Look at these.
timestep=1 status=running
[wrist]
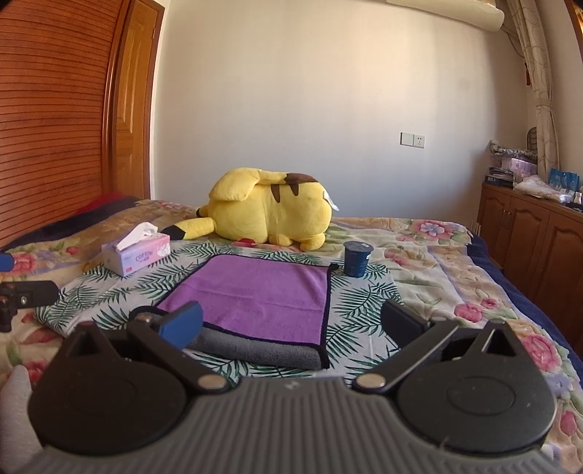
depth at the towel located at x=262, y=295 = 18.4 in
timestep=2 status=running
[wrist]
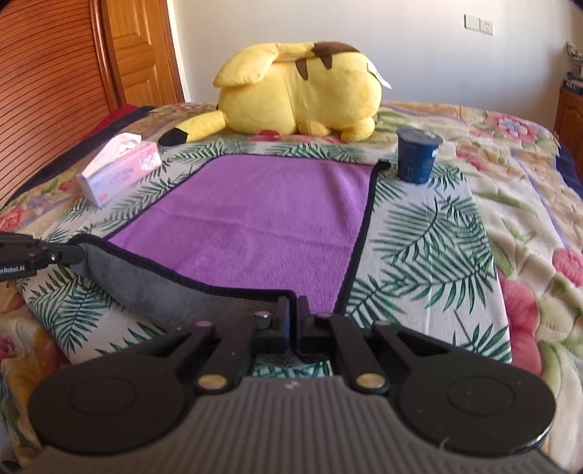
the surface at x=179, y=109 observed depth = 32.2 in
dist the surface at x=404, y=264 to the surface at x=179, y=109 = 35.8 in
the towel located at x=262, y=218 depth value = 11.6 in
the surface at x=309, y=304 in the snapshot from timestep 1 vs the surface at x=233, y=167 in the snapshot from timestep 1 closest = the surface at x=309, y=304 in the snapshot from timestep 1
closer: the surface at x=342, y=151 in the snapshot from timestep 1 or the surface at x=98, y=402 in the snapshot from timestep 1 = the surface at x=98, y=402 in the snapshot from timestep 1
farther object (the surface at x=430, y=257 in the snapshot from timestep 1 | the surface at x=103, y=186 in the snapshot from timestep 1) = the surface at x=103, y=186 in the snapshot from timestep 1
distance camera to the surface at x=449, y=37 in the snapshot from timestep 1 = 48.8 in
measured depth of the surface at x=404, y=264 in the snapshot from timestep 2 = 9.2 in
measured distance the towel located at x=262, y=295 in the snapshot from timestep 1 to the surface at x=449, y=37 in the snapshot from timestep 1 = 80.1 in
